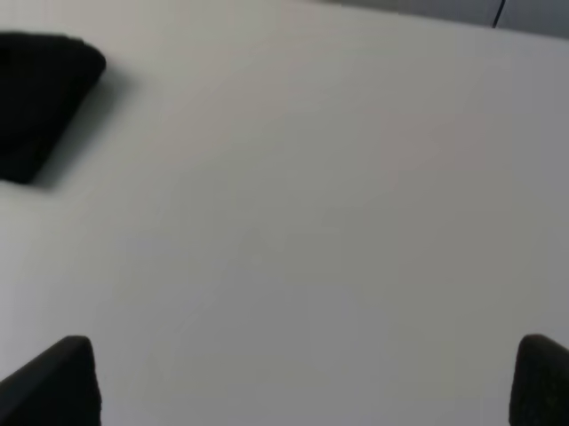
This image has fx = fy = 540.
From the viewpoint of this photo, the clothes seen at (40, 98) is five hundred twenty millimetres away.
From the viewpoint of this photo, the spot at pixel (244, 279) is four hundred forty-two millimetres away.
From the viewpoint of this photo, the spot at pixel (277, 311) is four hundred twenty-nine millimetres away.
From the viewpoint of this photo, the spot at pixel (434, 257) is four hundred sixty millimetres away.
